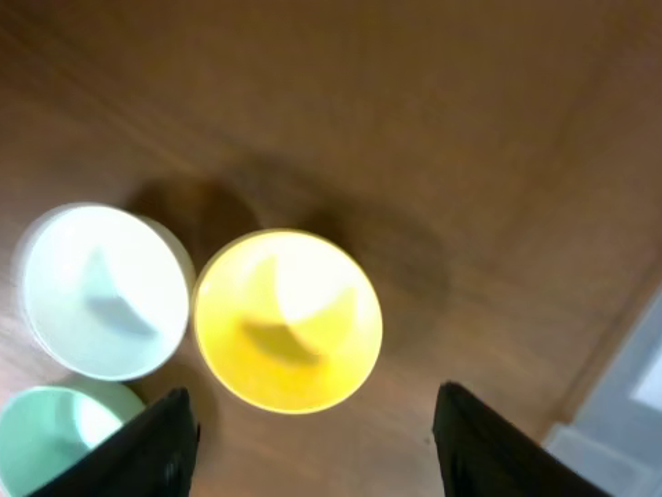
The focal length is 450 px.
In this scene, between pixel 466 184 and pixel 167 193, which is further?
pixel 167 193

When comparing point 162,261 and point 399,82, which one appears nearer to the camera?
point 399,82

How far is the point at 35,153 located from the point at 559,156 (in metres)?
0.374

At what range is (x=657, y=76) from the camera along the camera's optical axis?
28.0 cm

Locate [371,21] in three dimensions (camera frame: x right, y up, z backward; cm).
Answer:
(2.6, 14.8, -29.1)

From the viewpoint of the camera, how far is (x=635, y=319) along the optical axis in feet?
1.003

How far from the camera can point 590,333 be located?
0.310 meters

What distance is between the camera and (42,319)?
0.317m

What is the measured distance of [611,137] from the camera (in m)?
0.288

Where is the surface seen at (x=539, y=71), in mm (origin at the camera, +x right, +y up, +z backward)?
(133, 113, -286)

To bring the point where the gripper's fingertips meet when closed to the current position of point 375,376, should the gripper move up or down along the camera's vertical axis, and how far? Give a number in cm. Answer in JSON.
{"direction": "down", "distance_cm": 6.0}

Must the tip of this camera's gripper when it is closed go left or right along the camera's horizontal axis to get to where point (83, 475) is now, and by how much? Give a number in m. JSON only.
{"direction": "left", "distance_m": 0.030}

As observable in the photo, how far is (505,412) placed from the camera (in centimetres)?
32.6

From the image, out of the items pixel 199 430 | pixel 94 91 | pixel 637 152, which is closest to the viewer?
pixel 637 152

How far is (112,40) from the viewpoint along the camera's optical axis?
310 mm

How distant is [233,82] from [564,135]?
22.2 cm

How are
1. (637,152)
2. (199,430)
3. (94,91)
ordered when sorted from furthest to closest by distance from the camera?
(199,430) > (94,91) > (637,152)

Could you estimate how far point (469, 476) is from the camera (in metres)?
0.078

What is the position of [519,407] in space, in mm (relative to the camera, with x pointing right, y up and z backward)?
(136, -115, -324)

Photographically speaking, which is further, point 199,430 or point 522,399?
point 199,430

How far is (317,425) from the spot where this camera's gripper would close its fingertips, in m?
0.269

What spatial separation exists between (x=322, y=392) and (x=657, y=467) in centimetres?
24.6

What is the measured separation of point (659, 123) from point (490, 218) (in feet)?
0.385

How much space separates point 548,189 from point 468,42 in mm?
109

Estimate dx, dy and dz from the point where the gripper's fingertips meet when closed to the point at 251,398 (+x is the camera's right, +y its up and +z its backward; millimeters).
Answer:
(-49, -65, -201)

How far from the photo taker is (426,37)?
29.0 cm

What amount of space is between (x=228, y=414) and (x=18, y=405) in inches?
6.20
